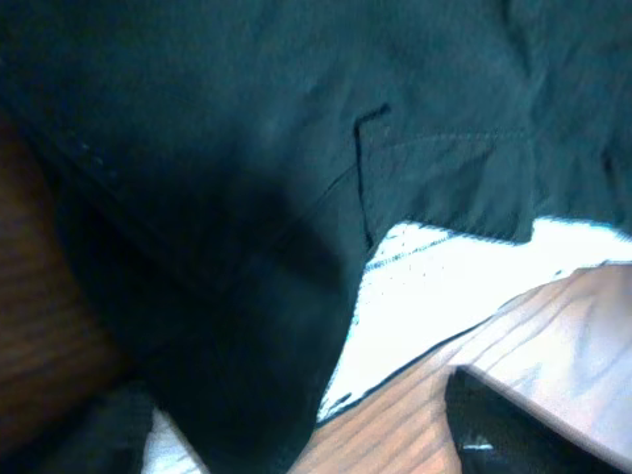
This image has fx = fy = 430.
hey which is further back, point (61, 40) or point (478, 271) point (478, 271)
Does the camera see point (290, 38) from a shorter distance than point (91, 445)? (Y/N) N
Depth to point (285, 50), please. Measure in cm. Number only. 12.7
how far between point (91, 445) and point (92, 171)
Measure in cm. Number only. 5.4
Depth of point (208, 184) from the viewer, in cm? Number only. 10.8
